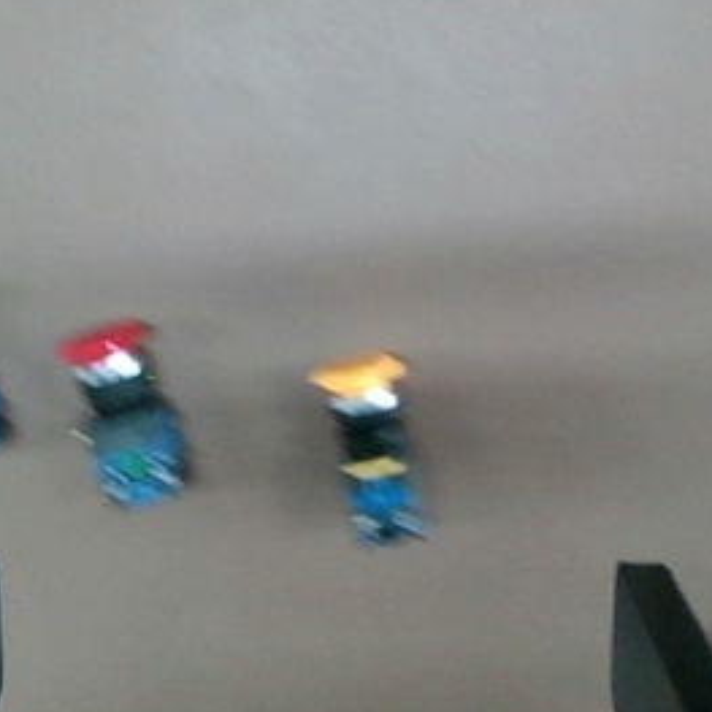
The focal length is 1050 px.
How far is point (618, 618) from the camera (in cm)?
14.4
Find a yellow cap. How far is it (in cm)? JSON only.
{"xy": [369, 372], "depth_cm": 46.1}
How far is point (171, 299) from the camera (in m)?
0.487
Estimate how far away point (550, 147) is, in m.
0.479
